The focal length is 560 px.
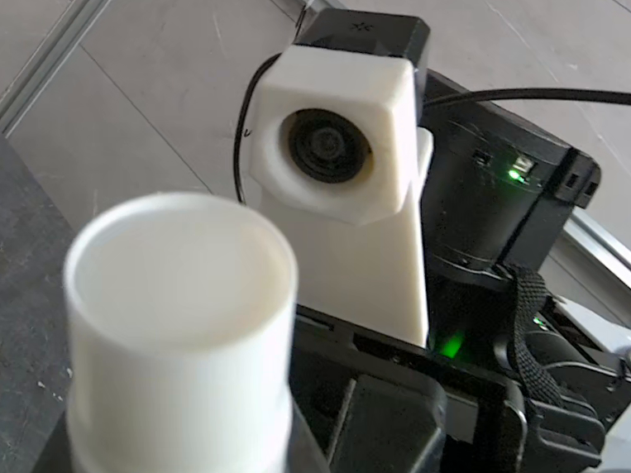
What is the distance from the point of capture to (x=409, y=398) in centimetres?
14.9

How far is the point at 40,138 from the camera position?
843 mm

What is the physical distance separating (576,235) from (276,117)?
650mm

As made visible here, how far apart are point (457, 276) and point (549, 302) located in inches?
4.17

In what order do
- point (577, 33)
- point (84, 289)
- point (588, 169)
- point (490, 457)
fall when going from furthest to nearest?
1. point (577, 33)
2. point (588, 169)
3. point (490, 457)
4. point (84, 289)

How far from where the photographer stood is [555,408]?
10.13 inches

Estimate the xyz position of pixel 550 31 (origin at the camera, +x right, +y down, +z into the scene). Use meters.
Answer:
(0.273, -0.235, 0.716)

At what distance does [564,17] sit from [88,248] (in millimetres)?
771

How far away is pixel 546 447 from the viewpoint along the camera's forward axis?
0.259 m

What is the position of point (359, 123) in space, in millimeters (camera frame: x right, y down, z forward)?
(9, -24, 125)

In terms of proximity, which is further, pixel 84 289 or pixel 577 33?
pixel 577 33

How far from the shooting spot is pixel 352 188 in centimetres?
13.7

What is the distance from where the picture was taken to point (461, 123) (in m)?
0.207

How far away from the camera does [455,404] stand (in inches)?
6.67

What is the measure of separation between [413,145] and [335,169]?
0.71 inches

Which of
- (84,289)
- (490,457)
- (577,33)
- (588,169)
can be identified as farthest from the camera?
(577,33)

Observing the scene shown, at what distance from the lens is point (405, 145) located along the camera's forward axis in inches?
5.09

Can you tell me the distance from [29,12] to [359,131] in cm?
77.3

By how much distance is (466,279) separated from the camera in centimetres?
22.8

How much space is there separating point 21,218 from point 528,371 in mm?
650

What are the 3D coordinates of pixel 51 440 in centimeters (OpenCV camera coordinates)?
(-3.9, 2.8, 8.2)

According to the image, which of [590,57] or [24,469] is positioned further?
[590,57]
